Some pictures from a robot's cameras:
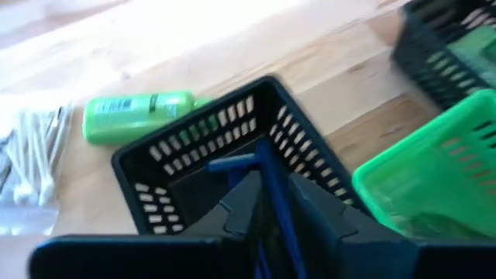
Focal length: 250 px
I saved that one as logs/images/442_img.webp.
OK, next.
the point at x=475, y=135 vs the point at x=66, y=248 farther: point at x=475, y=135
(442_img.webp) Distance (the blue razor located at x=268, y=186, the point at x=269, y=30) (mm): 151
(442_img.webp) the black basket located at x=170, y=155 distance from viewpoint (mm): 164
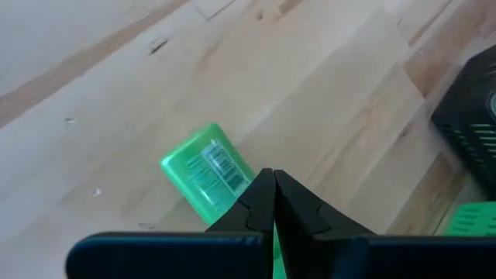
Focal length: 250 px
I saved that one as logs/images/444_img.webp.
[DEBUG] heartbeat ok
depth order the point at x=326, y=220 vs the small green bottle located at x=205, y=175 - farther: small green bottle located at x=205, y=175
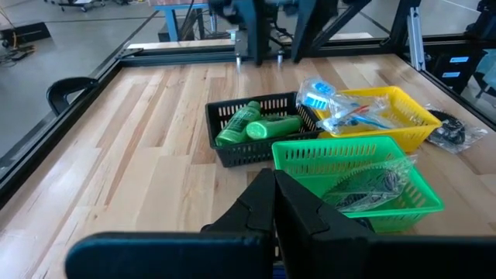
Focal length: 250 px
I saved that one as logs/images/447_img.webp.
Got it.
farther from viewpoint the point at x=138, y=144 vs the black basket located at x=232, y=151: point at x=138, y=144
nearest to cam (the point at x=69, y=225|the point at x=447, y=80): point at x=69, y=225
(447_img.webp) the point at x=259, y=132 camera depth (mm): 334
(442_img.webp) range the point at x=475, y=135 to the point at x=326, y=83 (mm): 111
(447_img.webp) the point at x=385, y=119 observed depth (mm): 368
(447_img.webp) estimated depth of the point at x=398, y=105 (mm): 410
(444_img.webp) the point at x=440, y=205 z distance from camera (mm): 223
